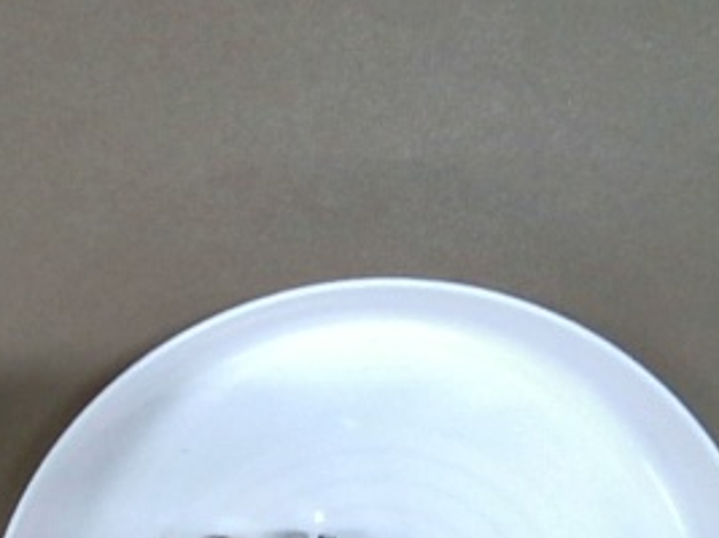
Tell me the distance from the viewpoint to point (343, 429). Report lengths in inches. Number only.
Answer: 9.7
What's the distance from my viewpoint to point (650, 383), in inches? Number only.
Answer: 9.6
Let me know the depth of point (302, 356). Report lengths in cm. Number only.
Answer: 24.3
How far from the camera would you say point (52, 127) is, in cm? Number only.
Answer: 24.1
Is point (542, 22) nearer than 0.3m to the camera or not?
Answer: Yes.
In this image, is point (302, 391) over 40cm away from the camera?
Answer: No.
